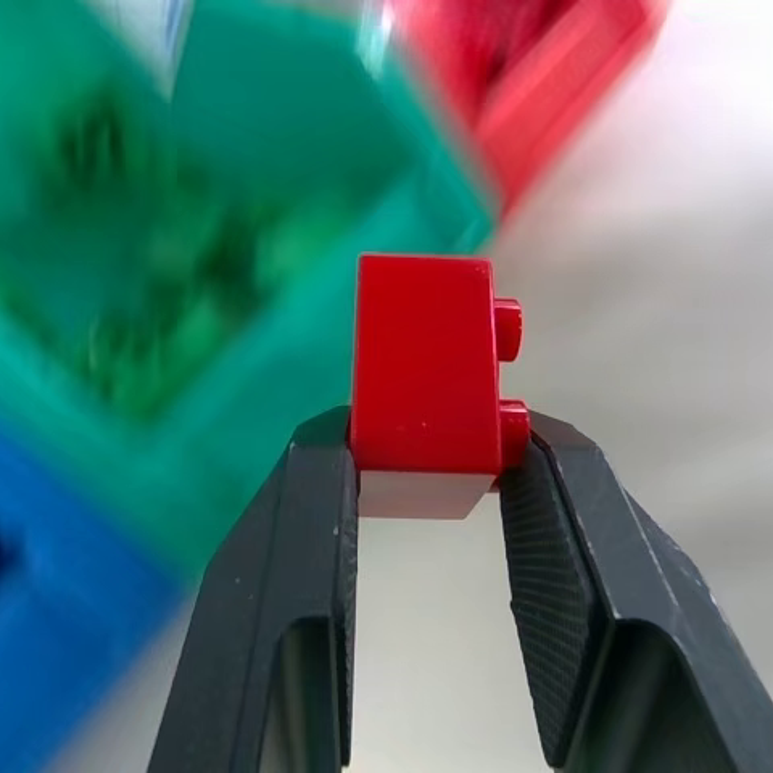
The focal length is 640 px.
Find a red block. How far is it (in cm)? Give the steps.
Location: (435, 334)
Edges: (355, 360), (497, 367)
Size in the image = sqrt((497 - 355)**2 + (367 - 360)**2) = 142 px
Actual size ~ 1.9 cm
Depth = focal length * actual size / size in the image = 640 * 1.9 / 142 = 8.6 cm
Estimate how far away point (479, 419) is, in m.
0.082
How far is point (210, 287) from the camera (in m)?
0.197
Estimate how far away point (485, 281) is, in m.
0.089
